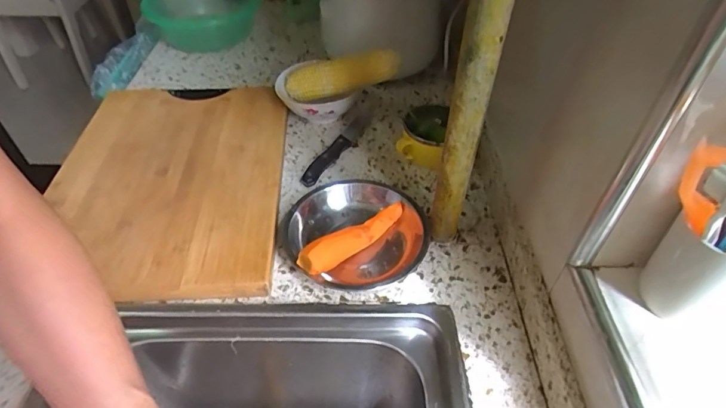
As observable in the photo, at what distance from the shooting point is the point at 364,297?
0.487 m

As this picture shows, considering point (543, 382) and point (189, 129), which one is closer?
point (543, 382)

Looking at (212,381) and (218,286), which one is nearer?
(218,286)

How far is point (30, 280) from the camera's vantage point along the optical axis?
0.931 ft

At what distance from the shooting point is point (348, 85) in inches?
25.82

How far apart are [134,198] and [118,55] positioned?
0.542 meters

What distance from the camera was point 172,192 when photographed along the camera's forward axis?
56.9cm

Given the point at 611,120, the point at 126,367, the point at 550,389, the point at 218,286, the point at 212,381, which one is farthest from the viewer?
the point at 611,120

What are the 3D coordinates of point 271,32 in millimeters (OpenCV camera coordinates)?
(-193, -364, 947)

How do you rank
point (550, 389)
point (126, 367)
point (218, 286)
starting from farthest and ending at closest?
1. point (218, 286)
2. point (550, 389)
3. point (126, 367)

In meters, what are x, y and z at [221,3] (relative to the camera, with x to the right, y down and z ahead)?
(-0.321, -0.453, 1.011)

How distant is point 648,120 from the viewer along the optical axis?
29.3cm

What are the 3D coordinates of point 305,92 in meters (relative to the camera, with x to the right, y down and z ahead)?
(-0.087, -0.171, 0.683)

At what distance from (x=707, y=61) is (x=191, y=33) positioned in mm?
855

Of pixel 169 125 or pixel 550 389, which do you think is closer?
pixel 550 389

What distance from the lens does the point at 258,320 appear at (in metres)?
0.465

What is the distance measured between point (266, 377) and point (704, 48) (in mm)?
523

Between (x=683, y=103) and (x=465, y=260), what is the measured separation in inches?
11.34

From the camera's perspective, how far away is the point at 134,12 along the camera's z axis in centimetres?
217.6

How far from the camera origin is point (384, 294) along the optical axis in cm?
48.9

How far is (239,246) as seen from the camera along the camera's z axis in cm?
50.1

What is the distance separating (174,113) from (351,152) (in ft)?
0.936

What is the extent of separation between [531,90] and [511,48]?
100mm
